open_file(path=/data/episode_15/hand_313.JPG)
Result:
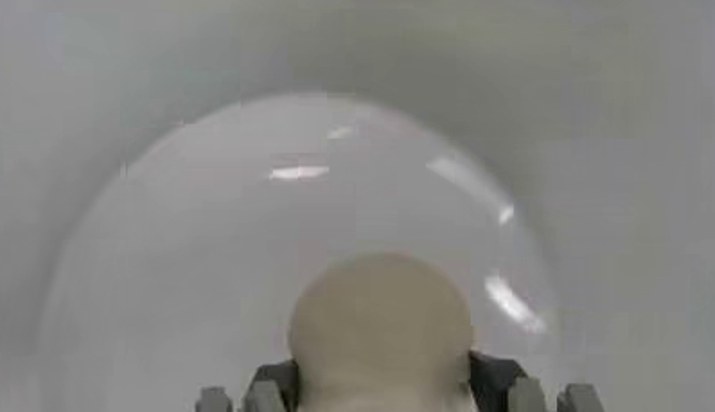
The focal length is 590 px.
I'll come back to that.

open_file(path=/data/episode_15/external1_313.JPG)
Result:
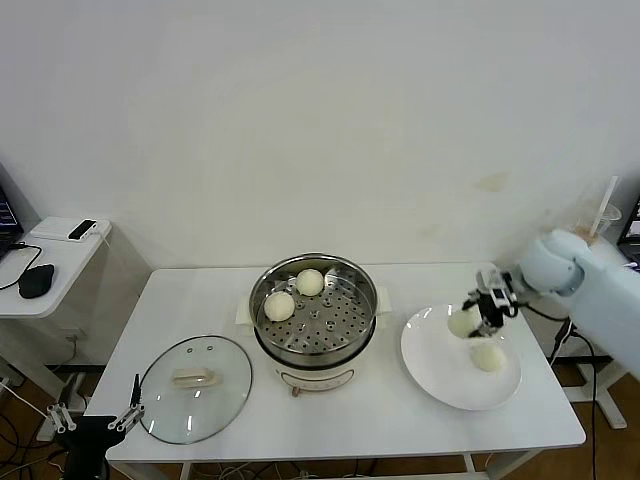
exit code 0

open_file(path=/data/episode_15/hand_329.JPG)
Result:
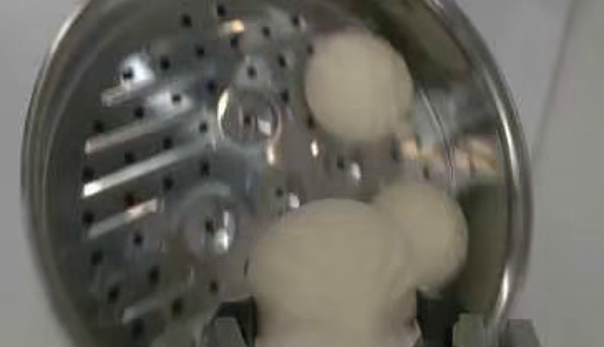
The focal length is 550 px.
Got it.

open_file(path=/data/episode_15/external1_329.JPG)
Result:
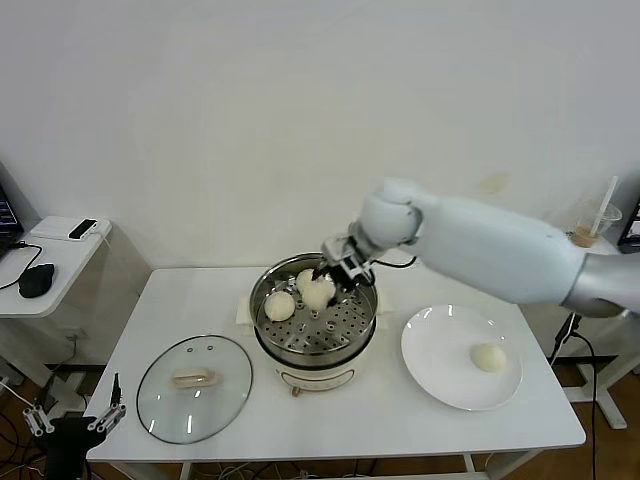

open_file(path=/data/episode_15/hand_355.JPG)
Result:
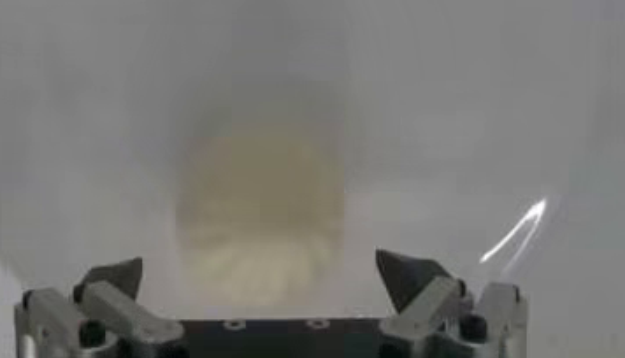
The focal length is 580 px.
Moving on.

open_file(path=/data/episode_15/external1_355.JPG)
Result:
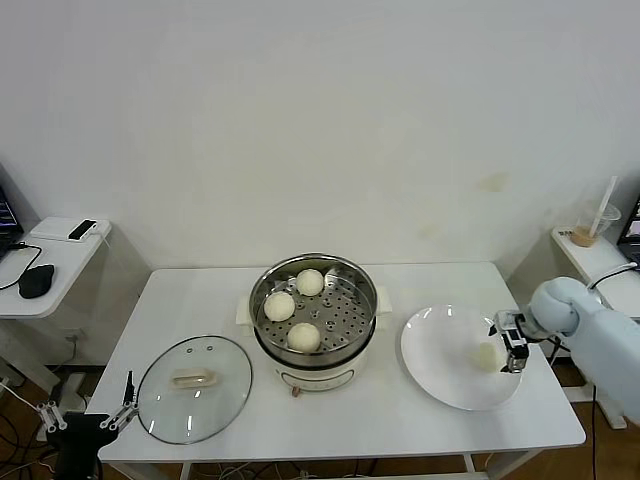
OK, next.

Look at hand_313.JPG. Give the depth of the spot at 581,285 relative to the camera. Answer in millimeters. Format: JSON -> {"result_mm": 423}
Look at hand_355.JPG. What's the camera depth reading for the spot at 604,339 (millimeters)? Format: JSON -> {"result_mm": 374}
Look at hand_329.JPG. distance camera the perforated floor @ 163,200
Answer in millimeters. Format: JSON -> {"result_mm": 332}
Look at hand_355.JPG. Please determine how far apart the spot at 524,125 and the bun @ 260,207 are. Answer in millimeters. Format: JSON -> {"result_mm": 146}
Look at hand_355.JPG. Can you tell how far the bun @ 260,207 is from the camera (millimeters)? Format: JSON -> {"result_mm": 280}
